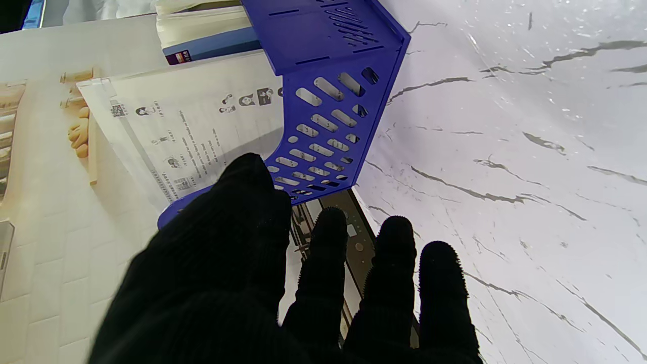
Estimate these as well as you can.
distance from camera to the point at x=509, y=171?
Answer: 19.3 centimetres
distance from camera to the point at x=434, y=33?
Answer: 22.1 centimetres
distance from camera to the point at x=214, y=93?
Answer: 29.5 centimetres
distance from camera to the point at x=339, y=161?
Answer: 38.5 centimetres
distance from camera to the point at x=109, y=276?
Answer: 54.7 centimetres
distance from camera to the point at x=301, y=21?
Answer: 26.3 centimetres
